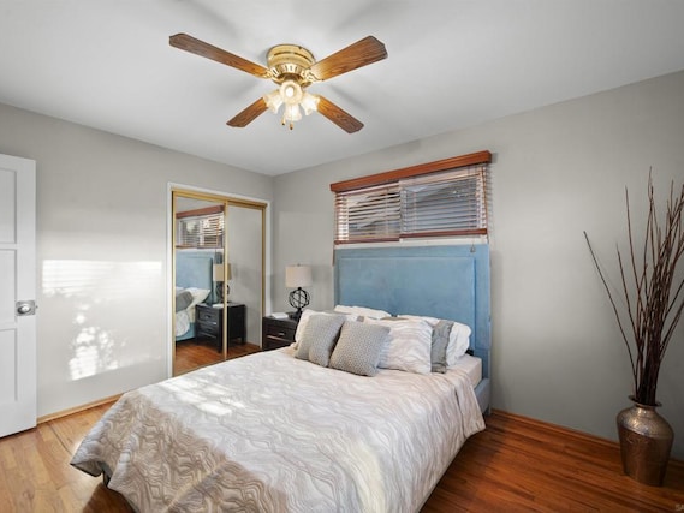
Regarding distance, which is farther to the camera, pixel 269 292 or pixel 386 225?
pixel 269 292

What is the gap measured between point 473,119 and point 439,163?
45 cm

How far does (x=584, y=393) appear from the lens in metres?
2.32

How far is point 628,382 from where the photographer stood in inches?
85.3

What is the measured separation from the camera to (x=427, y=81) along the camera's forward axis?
2.17 m

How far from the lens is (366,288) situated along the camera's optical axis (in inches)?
135

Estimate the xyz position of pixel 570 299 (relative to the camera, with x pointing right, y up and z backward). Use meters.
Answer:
(1.74, -0.33, -2.37)

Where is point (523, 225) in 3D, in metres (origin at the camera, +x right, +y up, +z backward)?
(1.51, 0.26, -2.58)

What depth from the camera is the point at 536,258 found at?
99.2 inches

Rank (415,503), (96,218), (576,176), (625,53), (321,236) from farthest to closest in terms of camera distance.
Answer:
(321,236), (96,218), (576,176), (625,53), (415,503)

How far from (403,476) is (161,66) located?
2704 millimetres

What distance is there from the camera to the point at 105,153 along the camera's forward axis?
309 centimetres

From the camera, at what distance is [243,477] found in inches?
47.9

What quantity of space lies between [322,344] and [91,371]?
2.25 m

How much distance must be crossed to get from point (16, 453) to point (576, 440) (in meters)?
4.02

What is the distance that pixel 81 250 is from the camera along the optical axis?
294 cm

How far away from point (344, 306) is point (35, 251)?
8.89 feet

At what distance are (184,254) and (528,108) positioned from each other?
3727 mm

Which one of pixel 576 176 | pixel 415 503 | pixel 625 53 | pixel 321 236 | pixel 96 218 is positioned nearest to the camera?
pixel 415 503

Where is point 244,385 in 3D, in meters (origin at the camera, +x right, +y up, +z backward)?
(-0.61, -0.82, -2.04)

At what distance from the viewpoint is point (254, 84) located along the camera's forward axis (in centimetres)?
225

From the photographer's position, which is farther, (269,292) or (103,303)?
(269,292)
